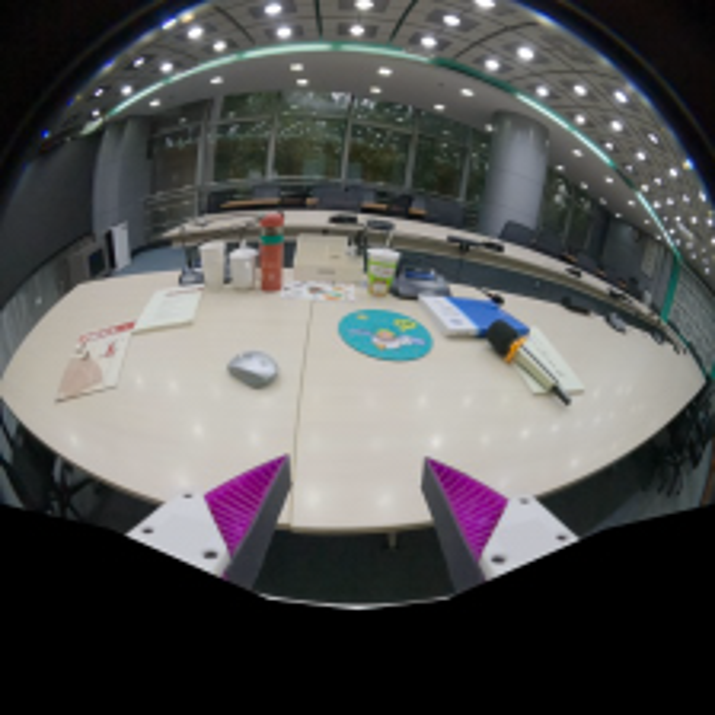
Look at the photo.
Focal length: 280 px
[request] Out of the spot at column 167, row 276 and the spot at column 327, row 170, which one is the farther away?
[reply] the spot at column 327, row 170
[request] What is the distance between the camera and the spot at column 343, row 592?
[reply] 71.2cm
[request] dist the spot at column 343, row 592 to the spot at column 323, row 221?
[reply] 215.1cm
